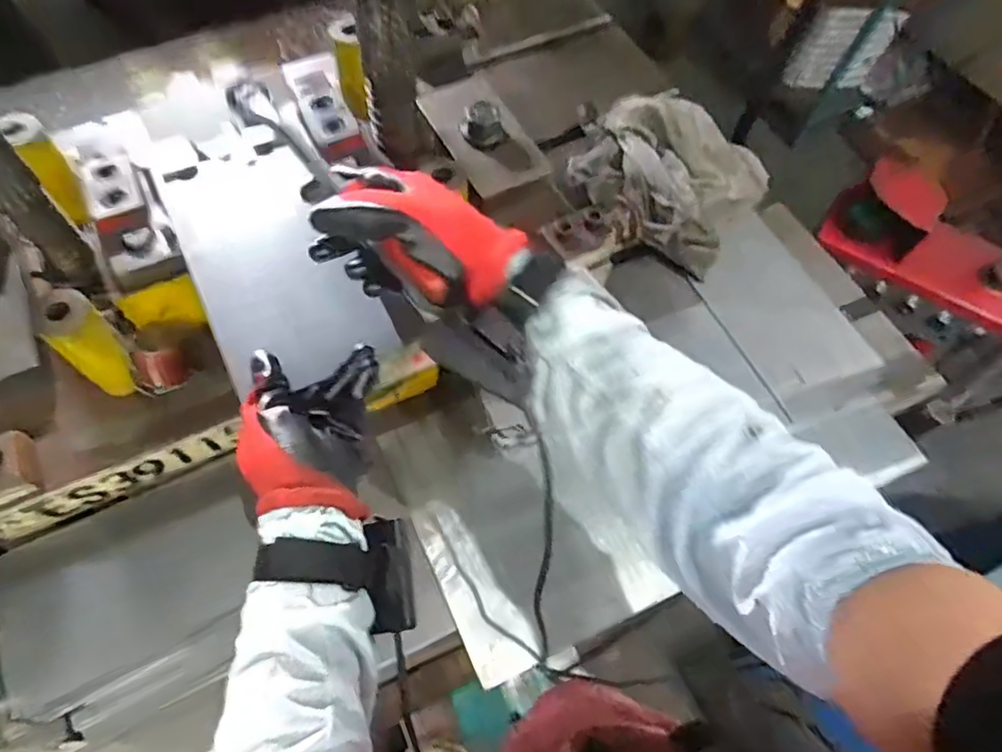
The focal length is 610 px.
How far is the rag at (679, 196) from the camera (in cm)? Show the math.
Opposite edges: (595, 117), (734, 219)
Physical size ≈ 20.8 cm
Size in pixels = sqrt((734 - 595)^2 + (219 - 117)^2) = 172 px
Distance = focal length * physical size / size in pixels = 610 * 20.8 / 172 = 73.8 cm
